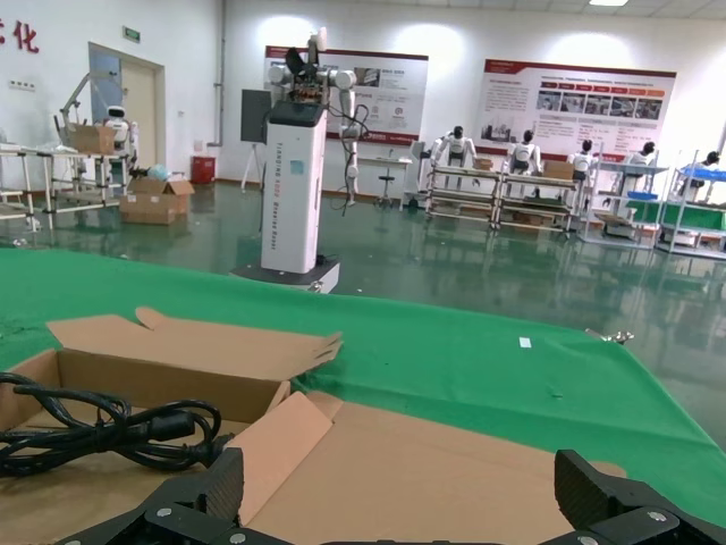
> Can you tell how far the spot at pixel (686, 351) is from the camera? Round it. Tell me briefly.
The depth is 2.7 m.
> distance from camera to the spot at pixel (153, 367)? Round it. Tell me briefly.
Its depth is about 0.5 m.
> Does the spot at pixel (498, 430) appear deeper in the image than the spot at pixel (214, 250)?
nope
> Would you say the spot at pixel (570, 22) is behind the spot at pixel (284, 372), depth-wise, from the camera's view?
yep
